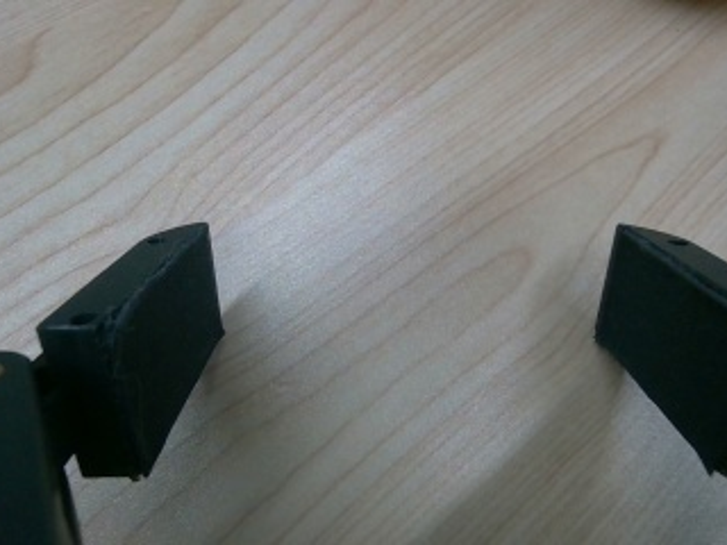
What depth does the camera see point x=407, y=241 at, in millimetres?
~117 millimeters
What depth does the camera see point x=657, y=416 at, in millimetres?
~100 millimeters
What depth does the camera see point x=57, y=228 at, in millimetres?
~121 millimeters
What depth does the camera see point x=280, y=191 at, in millimetres?
~124 millimeters
